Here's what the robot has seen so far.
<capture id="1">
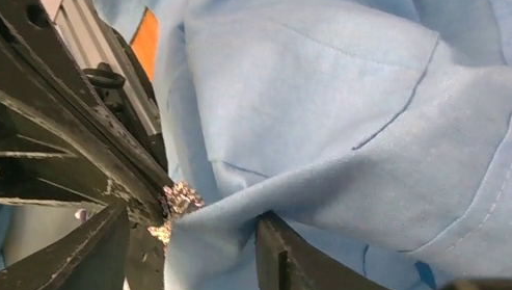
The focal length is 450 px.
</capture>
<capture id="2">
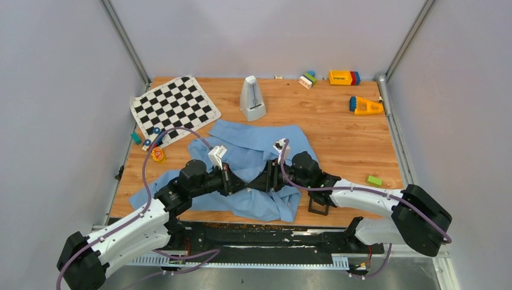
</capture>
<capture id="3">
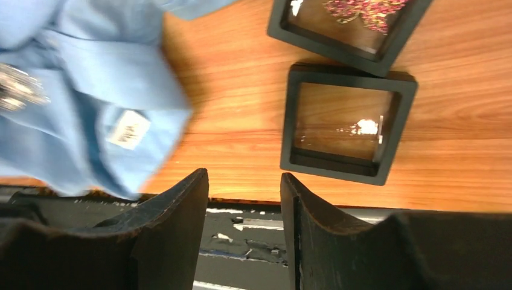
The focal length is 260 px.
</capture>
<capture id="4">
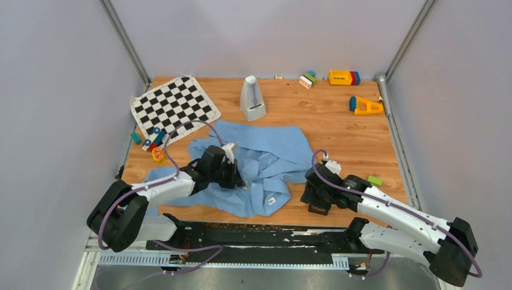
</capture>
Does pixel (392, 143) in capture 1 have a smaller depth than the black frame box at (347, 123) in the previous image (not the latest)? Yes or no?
yes
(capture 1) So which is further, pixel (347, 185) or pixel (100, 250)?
pixel (347, 185)
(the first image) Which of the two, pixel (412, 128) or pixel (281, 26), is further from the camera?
pixel (281, 26)
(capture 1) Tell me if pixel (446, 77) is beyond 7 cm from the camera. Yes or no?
yes
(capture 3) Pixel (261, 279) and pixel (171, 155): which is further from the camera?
pixel (261, 279)
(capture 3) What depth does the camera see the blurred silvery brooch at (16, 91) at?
21.6 cm
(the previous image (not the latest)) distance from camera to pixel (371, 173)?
17.0 cm
